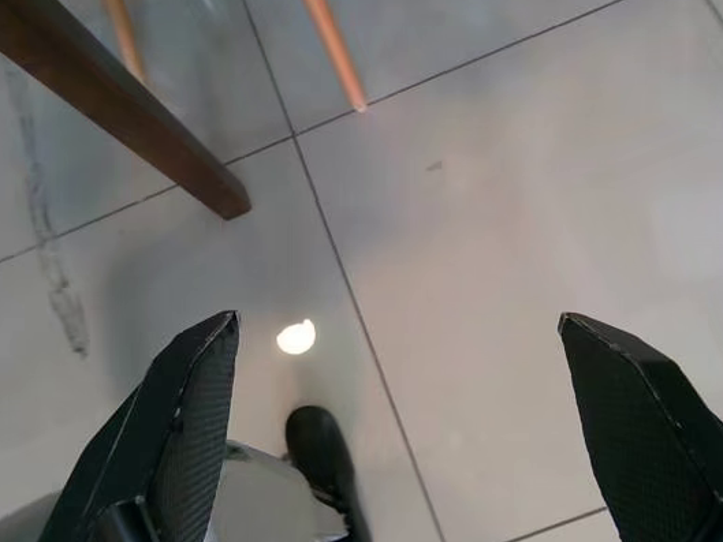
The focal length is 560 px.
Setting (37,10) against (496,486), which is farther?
(496,486)

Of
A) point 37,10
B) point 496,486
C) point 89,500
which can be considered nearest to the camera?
point 89,500

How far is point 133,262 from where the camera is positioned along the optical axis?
2.480 ft

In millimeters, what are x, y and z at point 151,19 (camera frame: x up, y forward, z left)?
(378, 826, 316)

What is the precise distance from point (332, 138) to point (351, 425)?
0.369 m

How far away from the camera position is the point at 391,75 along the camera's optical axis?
29.64 inches

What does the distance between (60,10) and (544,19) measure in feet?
2.008

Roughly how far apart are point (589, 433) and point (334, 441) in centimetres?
58.6

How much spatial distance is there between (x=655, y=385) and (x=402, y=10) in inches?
31.27

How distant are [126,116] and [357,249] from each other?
313mm

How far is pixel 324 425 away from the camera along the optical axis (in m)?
0.661

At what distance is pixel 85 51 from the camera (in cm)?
42.6

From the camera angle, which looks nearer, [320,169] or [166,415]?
[166,415]

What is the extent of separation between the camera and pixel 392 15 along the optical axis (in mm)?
775

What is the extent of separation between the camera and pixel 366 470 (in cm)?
65.4

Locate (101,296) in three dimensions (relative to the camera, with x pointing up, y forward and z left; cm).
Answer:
(-3.5, 75.3, 35.2)

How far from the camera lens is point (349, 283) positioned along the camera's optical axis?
0.702m

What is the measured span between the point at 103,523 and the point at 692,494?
0.236 ft

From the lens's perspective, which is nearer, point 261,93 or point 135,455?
point 135,455

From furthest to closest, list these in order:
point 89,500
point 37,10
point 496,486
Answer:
point 496,486 → point 37,10 → point 89,500

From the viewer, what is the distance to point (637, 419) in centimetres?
8.4

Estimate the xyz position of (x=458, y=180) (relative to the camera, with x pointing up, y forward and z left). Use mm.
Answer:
(116, 710, -124)

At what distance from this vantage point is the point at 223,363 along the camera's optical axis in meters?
0.100
